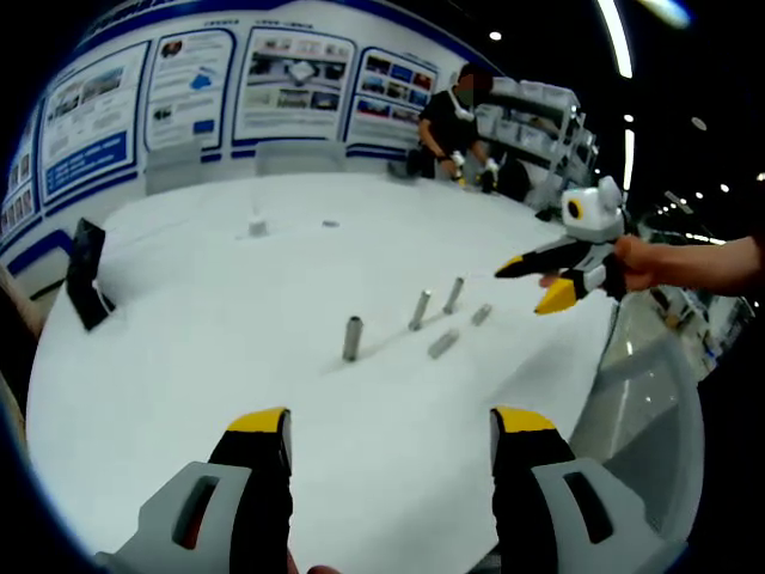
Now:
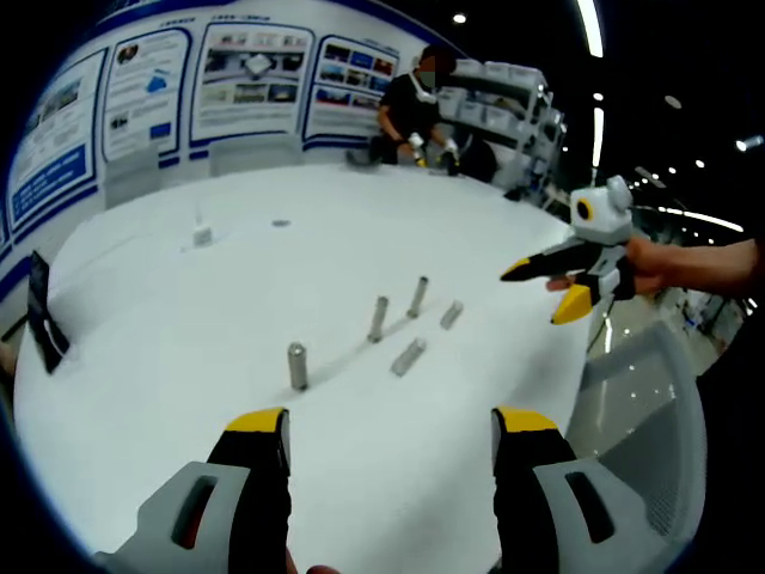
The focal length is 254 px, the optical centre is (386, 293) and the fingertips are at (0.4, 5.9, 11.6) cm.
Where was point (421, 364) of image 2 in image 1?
[453, 352]
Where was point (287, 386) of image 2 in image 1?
[338, 356]
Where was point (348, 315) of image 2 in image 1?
[392, 305]
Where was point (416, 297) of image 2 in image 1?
[452, 295]
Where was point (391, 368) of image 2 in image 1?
[428, 352]
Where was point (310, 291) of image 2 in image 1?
[359, 283]
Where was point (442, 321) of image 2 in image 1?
[473, 318]
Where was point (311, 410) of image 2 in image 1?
[357, 379]
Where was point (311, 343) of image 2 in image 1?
[366, 320]
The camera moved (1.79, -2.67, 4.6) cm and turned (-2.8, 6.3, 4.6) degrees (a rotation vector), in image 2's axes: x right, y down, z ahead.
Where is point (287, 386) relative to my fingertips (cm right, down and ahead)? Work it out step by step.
In image 1: (338, 356)
Lens distortion: too large to triangulate
Estimated depth ≈ 21.9 cm
Right of the camera ≈ -9.5 cm
Down from the camera ≈ 9.0 cm
From the fingertips = (right, down, depth) - fingertips = (-9.5, 9.0, 21.9) - (0.4, 5.9, 11.6) = (-9.9, 3.1, 10.3) cm
Would the fingertips close on that exact spot? no
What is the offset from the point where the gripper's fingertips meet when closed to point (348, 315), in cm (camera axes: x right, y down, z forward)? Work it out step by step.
In image 1: (392, 305)
Lens distortion: small
Corrected for the turn = (392, 305) rotated by (2.8, -6.3, -4.6) degrees = (364, 293)
Shift in y = 293 - 315 = -22 px
Pixels from centre = 293 - 293 = 0 px
Depth = (focal length * move down - pixels from centre * move ahead) / shift = (254 * (-2.67) - 0 * 4.6) / (-22) = (-678.18 - 0) / (-22) = -678.18 / (-22) = 30.8 cm
Right of the camera = (x - centre x) * depth / focal length = (348 - 386) * 30.8 / 254 = -4.6 cm
Down from the camera = (y - centre y) * depth / focal length = (315 - 293) * 30.8 / 254 = 2.7 cm
From the fingertips = (right, down, depth) - fingertips = (-4.6, 2.7, 30.8) - (0.4, 5.9, 11.6) = (-5.0, -3.2, 19.2) cm
Would the fingertips close on that exact spot? no
